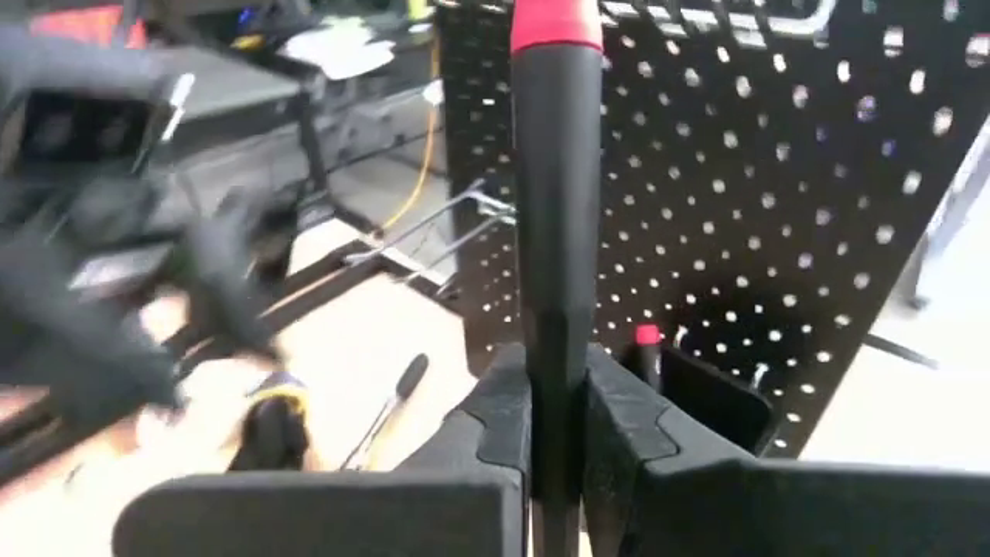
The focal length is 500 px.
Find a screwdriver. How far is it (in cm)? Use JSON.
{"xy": [556, 203], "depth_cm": 8.0}
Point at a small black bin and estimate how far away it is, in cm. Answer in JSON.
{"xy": [704, 393], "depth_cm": 31.9}
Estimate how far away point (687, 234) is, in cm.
29.3
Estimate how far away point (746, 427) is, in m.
0.306
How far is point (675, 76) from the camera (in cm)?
25.7
